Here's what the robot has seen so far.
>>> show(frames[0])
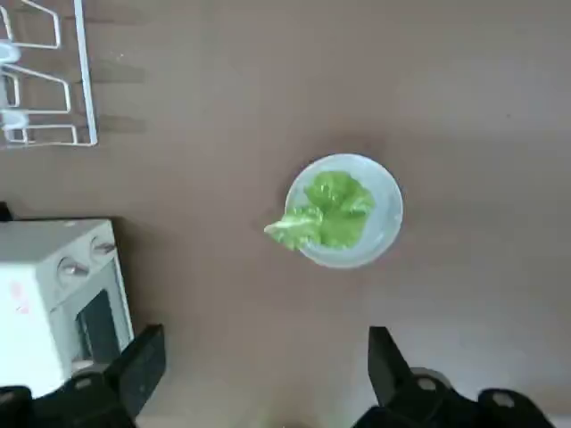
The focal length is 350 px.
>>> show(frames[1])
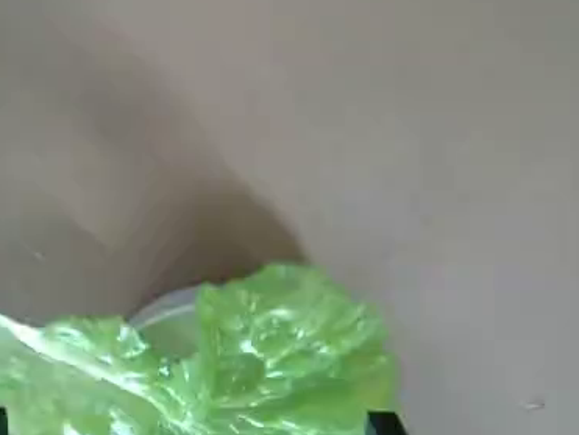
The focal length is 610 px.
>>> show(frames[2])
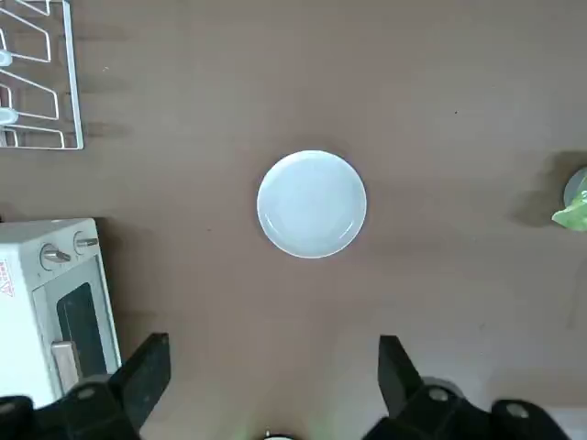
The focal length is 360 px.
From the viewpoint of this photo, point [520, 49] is 56.8 cm away.
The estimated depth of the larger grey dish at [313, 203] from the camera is 61.0 cm.
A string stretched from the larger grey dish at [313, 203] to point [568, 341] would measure 56.1 cm.
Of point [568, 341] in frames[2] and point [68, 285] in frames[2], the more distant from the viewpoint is point [568, 341] in frames[2].
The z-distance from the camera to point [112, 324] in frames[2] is 64.1 cm.
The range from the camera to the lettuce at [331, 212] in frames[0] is 54.8 cm.
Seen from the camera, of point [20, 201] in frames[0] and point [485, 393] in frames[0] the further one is point [20, 201] in frames[0].
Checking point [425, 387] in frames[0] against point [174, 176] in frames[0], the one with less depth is point [425, 387] in frames[0].
